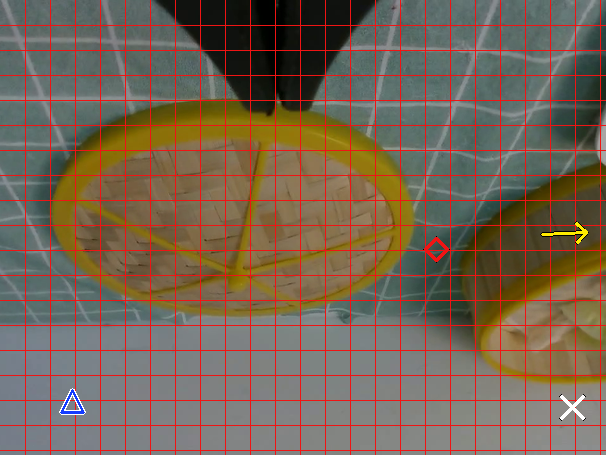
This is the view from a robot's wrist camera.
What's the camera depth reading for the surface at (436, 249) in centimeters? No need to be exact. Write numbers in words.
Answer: Forty-eight centimetres
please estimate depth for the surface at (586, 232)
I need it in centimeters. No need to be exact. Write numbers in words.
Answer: Thirty-eight centimetres
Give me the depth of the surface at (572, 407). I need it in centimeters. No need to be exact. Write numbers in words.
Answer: Fifty-four centimetres
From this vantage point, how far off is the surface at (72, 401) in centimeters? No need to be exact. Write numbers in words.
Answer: Fifty-two centimetres
